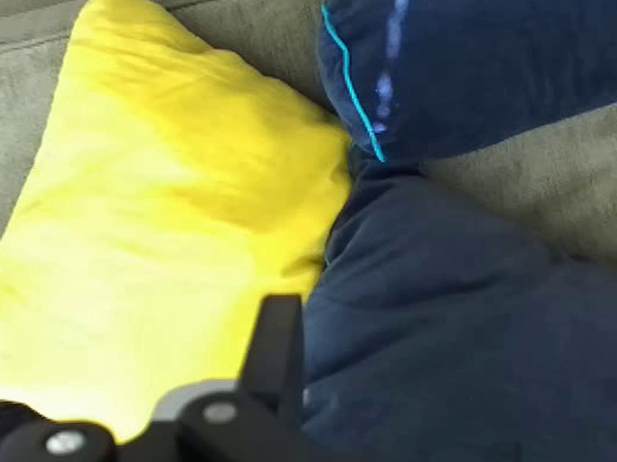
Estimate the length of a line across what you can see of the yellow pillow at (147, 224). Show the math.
Real size ≈ 28.7 cm
Edge pixels: (26, 180), (312, 286)
Size in pixels = √((312 − 26)² + (286 − 180)²) = 305 px
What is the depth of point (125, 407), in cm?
77.1
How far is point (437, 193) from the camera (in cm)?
76.9
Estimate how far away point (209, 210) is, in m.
0.732
